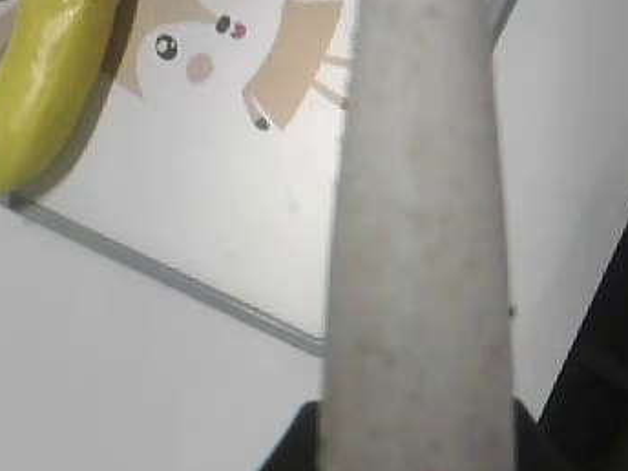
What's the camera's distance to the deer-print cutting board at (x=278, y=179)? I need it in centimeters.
39.3

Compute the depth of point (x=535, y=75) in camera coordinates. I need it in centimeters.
37.4

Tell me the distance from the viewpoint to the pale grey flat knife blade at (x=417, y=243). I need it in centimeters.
7.8

